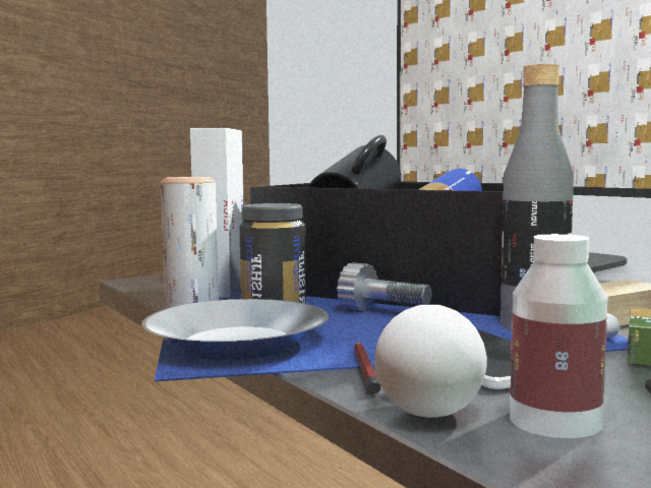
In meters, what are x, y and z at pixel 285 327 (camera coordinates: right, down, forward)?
(-0.035, 0.073, 0.614)

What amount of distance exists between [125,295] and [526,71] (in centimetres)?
50.0

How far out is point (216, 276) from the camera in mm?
709

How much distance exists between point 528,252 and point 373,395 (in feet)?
0.727

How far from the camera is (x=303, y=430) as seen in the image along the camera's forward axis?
87.15 inches

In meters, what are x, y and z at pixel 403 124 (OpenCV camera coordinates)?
(0.132, -0.202, 1.190)

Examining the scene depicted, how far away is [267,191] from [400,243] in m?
0.171

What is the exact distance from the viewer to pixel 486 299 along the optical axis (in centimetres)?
68.0

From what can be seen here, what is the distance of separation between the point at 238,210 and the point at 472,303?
29.6cm

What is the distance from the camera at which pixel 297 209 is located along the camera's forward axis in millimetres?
702

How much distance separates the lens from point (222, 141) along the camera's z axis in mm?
757

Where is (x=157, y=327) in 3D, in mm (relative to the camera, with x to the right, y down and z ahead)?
(-136, 68, 576)

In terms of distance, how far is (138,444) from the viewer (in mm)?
2126

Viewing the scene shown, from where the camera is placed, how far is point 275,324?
62.4 cm

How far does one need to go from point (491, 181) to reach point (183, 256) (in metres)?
0.554

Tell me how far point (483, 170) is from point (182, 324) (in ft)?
2.026

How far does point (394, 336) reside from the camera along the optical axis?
1.331ft

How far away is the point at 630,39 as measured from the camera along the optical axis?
88.5cm
